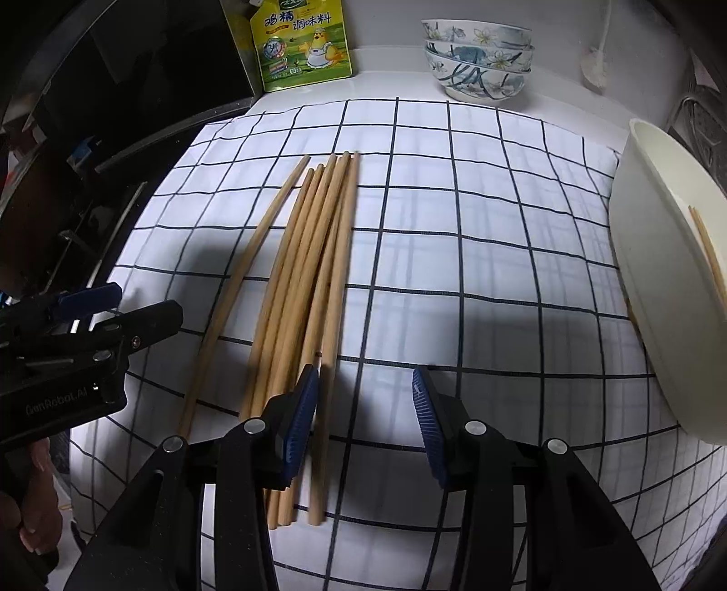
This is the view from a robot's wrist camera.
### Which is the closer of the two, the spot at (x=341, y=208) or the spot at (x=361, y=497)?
The spot at (x=361, y=497), it seems.

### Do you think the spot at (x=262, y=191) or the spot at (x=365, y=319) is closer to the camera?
The spot at (x=365, y=319) is closest.

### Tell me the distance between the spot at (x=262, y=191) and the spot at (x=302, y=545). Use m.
roughly 0.231 m

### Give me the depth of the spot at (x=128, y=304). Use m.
The camera is 0.159 m from the spot at (x=128, y=304).

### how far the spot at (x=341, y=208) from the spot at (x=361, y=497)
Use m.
Straight line: 0.166 m.

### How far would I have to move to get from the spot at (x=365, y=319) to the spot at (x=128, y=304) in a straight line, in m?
approx 0.183 m

